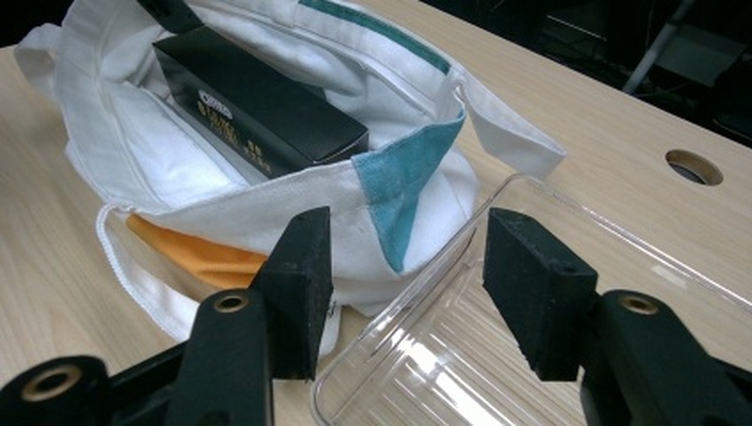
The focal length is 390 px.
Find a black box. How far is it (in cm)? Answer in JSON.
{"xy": [277, 123], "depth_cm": 24.6}
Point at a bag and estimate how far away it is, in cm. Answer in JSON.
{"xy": [398, 192], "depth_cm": 16.9}
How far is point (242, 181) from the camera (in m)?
0.26
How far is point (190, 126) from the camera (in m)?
0.28
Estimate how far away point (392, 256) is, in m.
0.17
